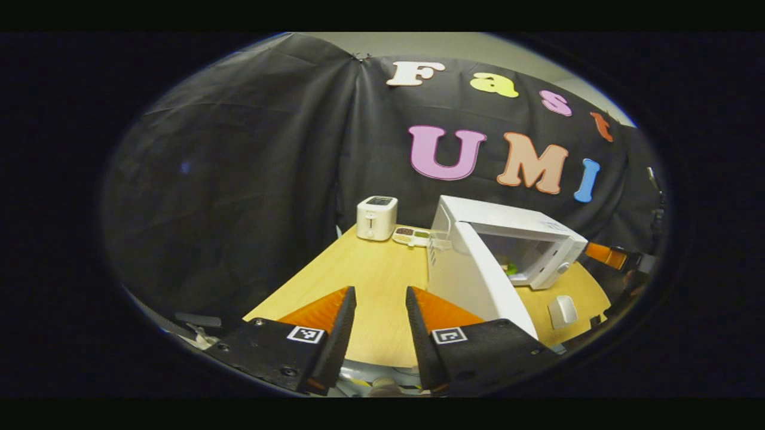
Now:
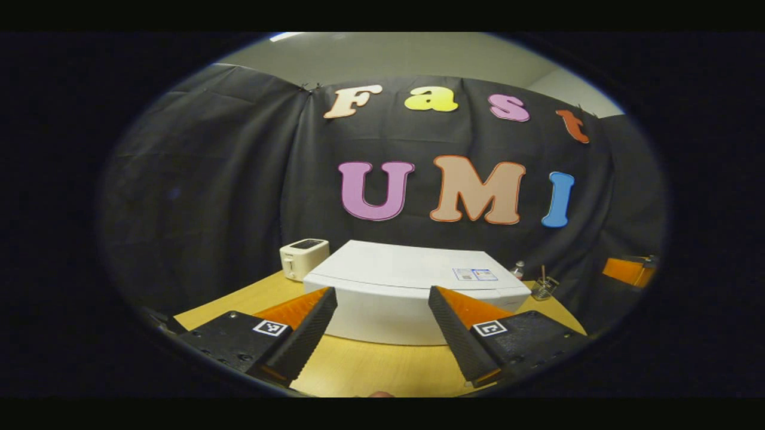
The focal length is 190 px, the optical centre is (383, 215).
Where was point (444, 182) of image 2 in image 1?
[511, 153]
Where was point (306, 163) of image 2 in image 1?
[373, 123]
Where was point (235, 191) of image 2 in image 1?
[298, 147]
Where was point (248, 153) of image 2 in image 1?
[312, 109]
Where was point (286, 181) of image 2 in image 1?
[349, 140]
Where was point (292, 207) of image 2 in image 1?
[357, 166]
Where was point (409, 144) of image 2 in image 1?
[480, 118]
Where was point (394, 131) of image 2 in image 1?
[464, 103]
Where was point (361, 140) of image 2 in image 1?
[433, 106]
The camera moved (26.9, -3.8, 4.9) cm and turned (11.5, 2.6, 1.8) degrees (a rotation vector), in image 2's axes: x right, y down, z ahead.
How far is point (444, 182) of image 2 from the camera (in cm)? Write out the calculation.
Same point in image 1: (511, 153)
Lens distortion: too large to triangulate
Depth by eye ≈ 68.6 cm
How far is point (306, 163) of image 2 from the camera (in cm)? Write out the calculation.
Same point in image 1: (373, 123)
Lens distortion: too large to triangulate
Depth by eye ≈ 83.1 cm
